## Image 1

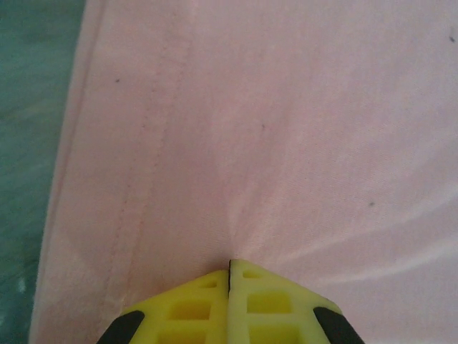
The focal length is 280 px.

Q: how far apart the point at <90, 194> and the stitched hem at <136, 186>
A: 12mm.
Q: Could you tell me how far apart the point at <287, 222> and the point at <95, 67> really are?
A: 77mm.
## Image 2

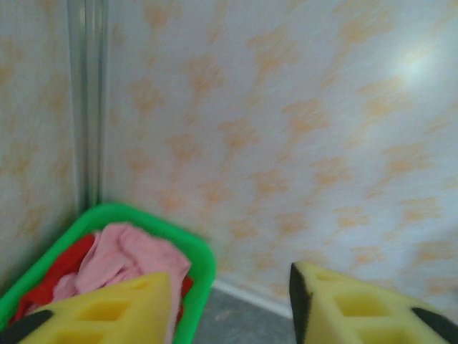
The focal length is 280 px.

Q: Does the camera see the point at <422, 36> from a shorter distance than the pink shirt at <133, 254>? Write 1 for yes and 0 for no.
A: 1
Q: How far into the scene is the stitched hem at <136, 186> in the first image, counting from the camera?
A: 82mm.
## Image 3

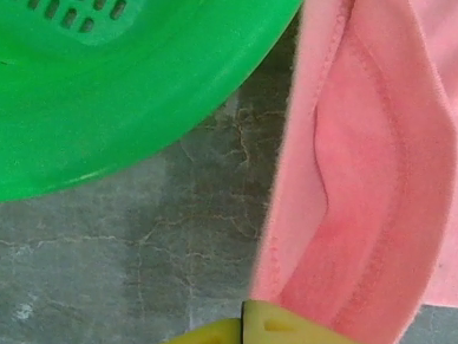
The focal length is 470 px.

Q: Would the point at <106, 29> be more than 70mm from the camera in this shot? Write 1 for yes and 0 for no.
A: 1
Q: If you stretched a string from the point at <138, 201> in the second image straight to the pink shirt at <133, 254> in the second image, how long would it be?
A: 99mm.
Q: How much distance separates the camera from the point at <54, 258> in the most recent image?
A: 171mm.
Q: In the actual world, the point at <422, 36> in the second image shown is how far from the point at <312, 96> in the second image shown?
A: 120mm.
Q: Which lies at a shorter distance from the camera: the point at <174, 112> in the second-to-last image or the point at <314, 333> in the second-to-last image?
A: The point at <314, 333> in the second-to-last image.
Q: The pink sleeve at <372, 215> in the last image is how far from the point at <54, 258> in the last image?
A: 117mm.
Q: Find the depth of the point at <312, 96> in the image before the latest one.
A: 344mm.
